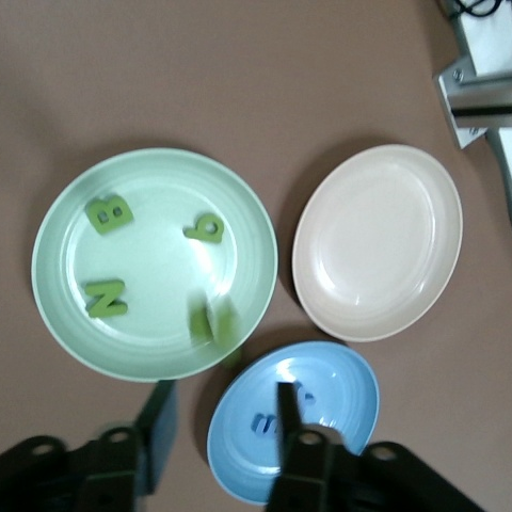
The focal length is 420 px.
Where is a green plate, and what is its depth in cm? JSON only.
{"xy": [155, 271], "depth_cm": 35.5}
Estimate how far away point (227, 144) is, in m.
0.353
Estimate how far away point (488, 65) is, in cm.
40.9
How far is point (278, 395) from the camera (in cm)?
15.0
